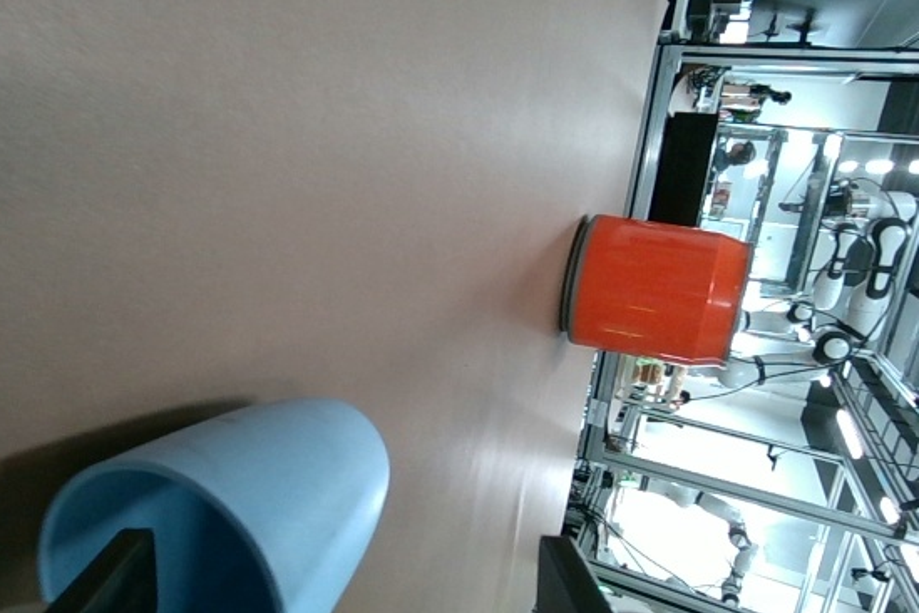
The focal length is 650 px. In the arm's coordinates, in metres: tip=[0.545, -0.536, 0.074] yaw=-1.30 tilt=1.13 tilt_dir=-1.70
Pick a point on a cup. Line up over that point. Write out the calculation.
Cup: pixel (302, 486)
Spot straight below the gripper: (307, 555)
Error right in the picture ≈ 0.015 m
Error up in the picture ≈ 0.008 m
Picture right, in the arm's axes = (cos(yaw), sin(yaw)) = (cos(-1.30), sin(-1.30)) = (0.267, -0.964)
Picture up, in the arm's axes = (-sin(yaw), cos(yaw)) = (0.964, 0.267)
Move = error right * picture right + error up * picture up = 0.015 * (0.267, -0.964) + 0.008 * (0.964, 0.267) = (0.012, -0.012) m
Target = tip + move = (0.545, -0.536) + (0.012, -0.012) = (0.557, -0.548) m
Length of the move = sqrt(0.012^2 + (-0.012)^2) = 0.017 m
Lined up to begin with (within 0.02 m)? 0.017 < 0.02, so yes
